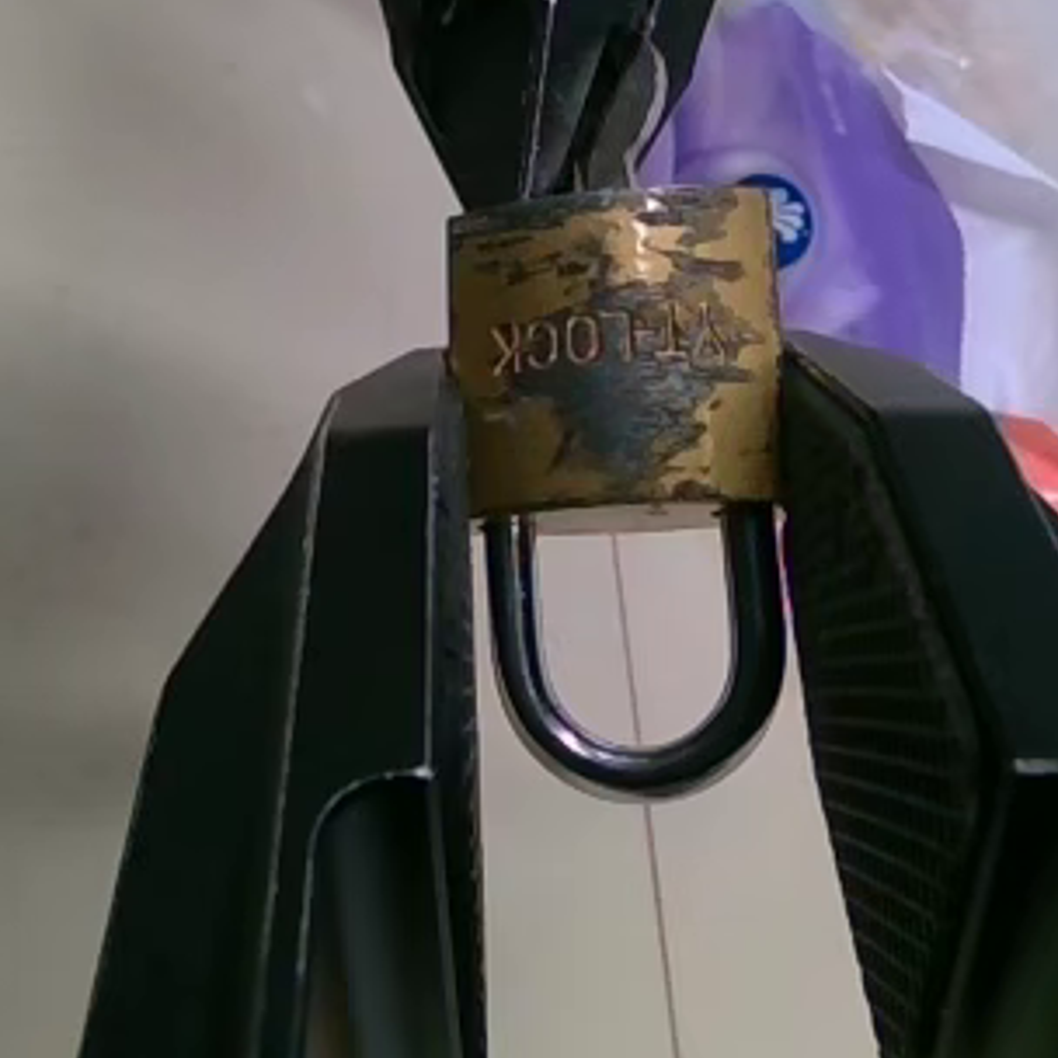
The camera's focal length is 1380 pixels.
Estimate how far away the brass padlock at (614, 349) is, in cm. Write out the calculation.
Physical span ≈ 2.3 cm
Edge pixels: (614, 193), (614, 523)
Span in the image = 523 − 193 = 330 px
Distance from the camera = focal length × physical span ÷ span in the image = 1380 × 2.3 ÷ 330 = 9.6 cm
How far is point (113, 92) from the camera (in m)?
0.234
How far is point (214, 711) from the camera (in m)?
0.065
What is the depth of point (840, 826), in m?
0.079
